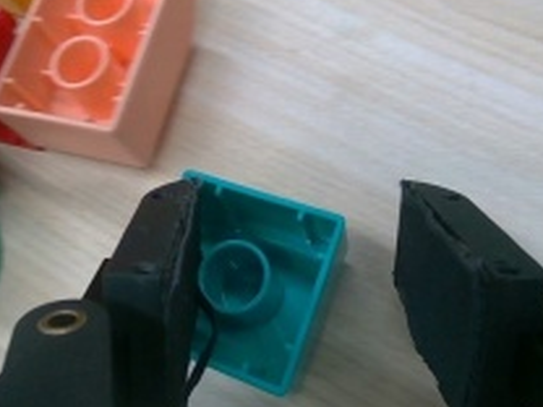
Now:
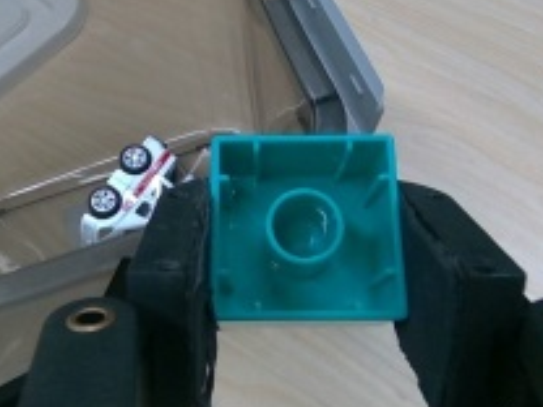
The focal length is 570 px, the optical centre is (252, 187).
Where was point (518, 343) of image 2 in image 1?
on the gripper
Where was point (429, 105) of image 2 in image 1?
out of view
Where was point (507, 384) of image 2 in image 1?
on the gripper
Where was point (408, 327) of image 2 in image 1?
on the gripper
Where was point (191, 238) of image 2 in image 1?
on the gripper
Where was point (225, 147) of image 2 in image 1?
moved
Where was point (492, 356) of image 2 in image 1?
on the gripper
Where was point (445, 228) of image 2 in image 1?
on the gripper
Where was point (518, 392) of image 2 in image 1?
on the gripper
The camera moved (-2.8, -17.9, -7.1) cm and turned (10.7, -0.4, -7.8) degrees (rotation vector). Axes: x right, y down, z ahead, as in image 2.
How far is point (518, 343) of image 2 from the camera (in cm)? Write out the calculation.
Match in image 1: it moves with the camera, so can't triangulate
Depth by eye ~ 7.1 cm
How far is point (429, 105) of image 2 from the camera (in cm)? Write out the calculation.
Match in image 1: out of view, so can't triangulate
Depth by eye ~ 34.6 cm
